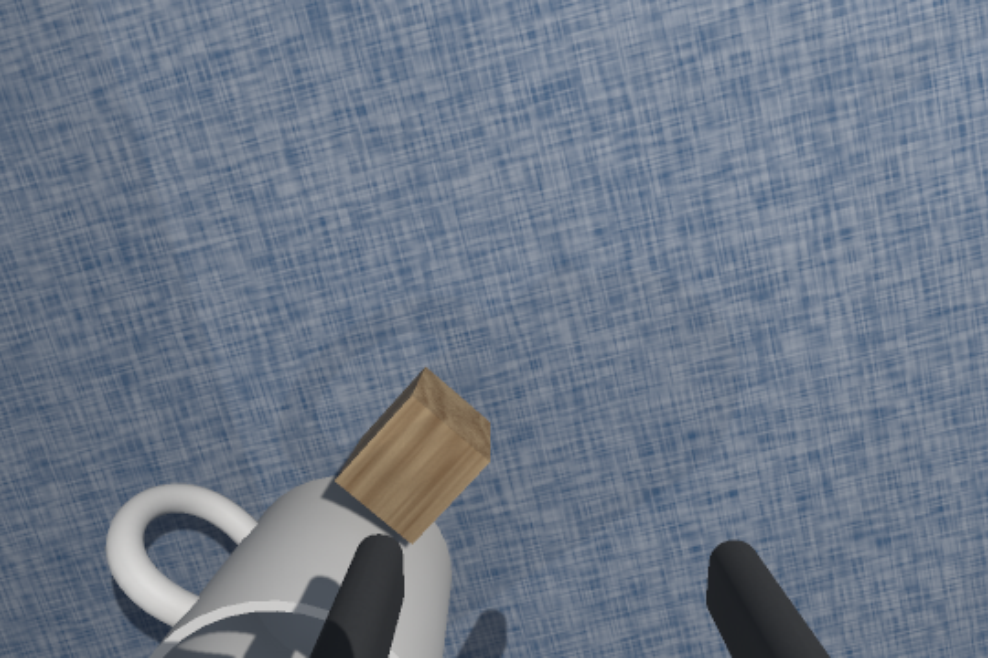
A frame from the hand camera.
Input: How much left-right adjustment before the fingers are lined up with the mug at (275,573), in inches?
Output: 3.0 inches left
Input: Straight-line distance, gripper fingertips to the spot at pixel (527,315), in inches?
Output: About 5.0 inches
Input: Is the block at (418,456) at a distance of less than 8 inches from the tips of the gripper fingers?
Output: Yes
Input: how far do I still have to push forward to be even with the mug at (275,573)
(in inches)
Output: About 1.9 inches
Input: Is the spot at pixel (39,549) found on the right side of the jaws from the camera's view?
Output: No
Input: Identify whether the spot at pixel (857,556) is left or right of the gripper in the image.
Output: Right
